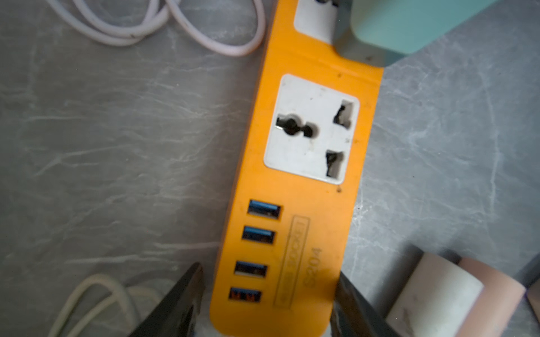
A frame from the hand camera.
What lateral offset separates the power strip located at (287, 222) from the gripper's fingertips? Use a full sentence.
=> The TCP must translate sideways to align with the power strip, by 0.009 m to the right.
Quick one: in the hand's frame, is the power strip up or down from the tool line, and how far? Use a full sentence.
=> In the eye-in-hand camera, the up/down gap between the gripper's aim and the power strip is 0.037 m up.
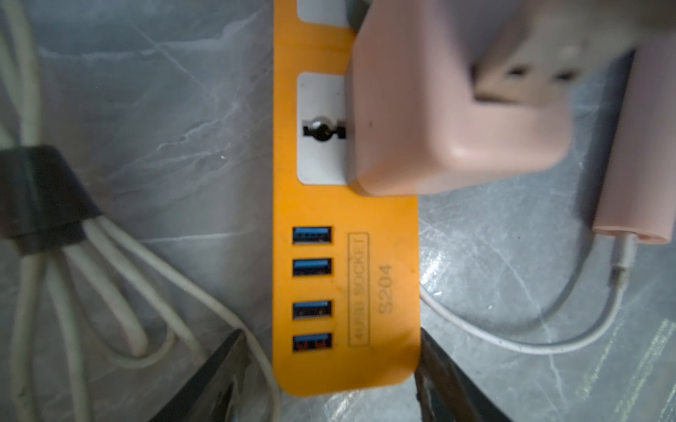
What lateral offset separates the power strip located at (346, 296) from the gripper's fingertips? Use a full sentence.
=> The TCP must translate sideways to align with the power strip, by 0.005 m to the right.
Quick one: in the hand's frame, is the power strip up or down from the tool line, and how far? Use a full sentence.
=> In the eye-in-hand camera, the up/down gap between the gripper's aim and the power strip is 0.027 m up.
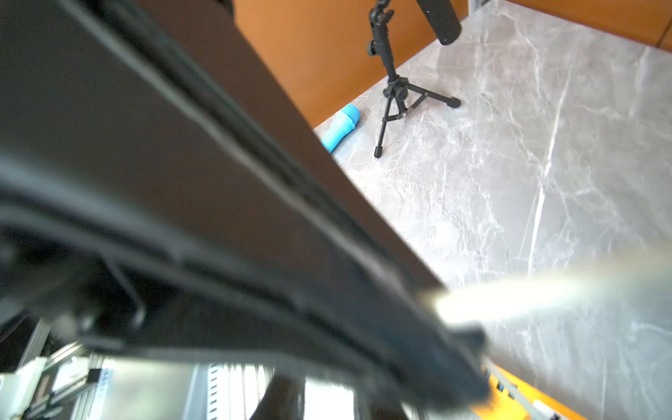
What lateral offset separates the black stand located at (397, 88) from the gripper's fingertips? Use a full sentence.
=> The TCP must translate sideways to align with the black stand, by 0.119 m to the right.
Quick one: in the hand's frame, is the black stand up or down from the tool line, and how far? Use a full sentence.
=> In the eye-in-hand camera, the up/down gap between the gripper's aim and the black stand is 0.074 m up.
